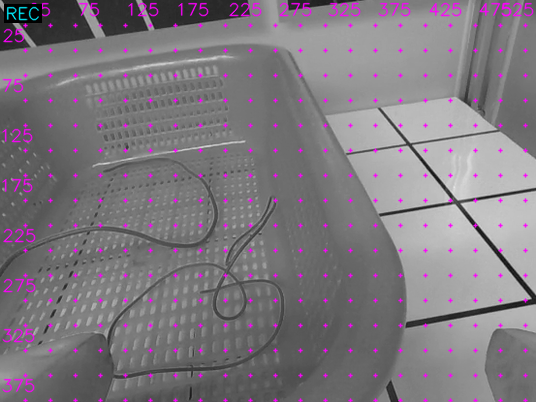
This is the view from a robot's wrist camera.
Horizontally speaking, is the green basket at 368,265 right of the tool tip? Yes
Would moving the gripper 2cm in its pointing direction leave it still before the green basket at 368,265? Yes
